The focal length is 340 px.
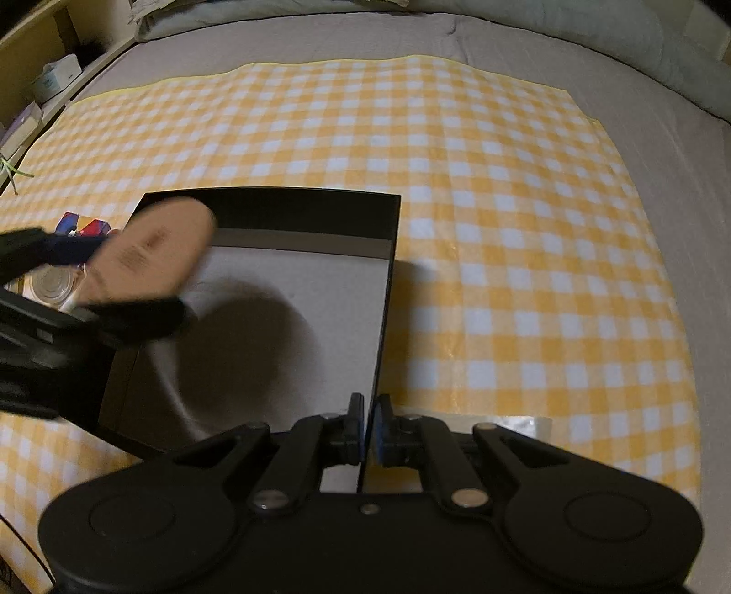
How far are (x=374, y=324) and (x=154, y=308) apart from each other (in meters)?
0.13

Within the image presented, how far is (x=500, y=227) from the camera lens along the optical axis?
0.24m

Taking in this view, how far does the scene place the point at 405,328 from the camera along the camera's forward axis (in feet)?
0.68

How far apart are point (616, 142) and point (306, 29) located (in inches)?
21.65

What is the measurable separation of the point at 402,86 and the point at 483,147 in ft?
0.44

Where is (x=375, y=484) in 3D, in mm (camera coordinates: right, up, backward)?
(2, -90, -167)

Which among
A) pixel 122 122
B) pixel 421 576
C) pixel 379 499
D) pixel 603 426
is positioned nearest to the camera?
pixel 421 576

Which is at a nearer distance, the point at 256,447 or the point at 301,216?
the point at 256,447

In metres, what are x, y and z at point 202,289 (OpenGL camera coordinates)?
(-0.122, 0.019, -0.224)

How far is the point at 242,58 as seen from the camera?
407mm

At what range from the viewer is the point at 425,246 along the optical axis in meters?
0.23

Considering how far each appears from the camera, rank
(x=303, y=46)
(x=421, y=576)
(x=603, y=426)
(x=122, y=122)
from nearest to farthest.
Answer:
(x=421, y=576) → (x=603, y=426) → (x=122, y=122) → (x=303, y=46)

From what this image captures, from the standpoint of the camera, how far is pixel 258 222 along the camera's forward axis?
0.717 feet

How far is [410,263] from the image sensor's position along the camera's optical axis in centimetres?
22.8

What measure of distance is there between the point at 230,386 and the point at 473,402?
14.6 cm

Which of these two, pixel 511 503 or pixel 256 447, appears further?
pixel 256 447

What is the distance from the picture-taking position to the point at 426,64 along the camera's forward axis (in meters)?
0.34

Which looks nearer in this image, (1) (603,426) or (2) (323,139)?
(1) (603,426)

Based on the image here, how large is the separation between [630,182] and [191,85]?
0.60 meters

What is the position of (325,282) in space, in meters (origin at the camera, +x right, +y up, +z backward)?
(-0.031, 0.022, -0.223)

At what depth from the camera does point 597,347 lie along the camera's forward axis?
196 millimetres

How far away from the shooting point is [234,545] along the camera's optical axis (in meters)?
0.04

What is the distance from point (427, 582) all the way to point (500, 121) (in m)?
0.38
